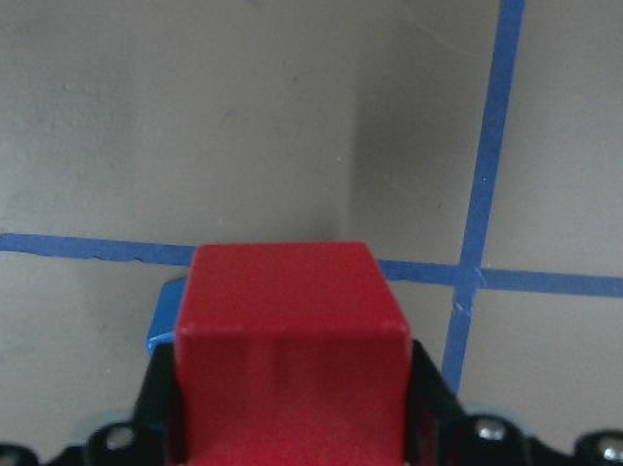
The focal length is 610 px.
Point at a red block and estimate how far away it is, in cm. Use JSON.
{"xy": [295, 344], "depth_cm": 12.9}
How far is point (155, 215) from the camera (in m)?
0.267
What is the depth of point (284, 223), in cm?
26.8
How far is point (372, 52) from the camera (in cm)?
25.2
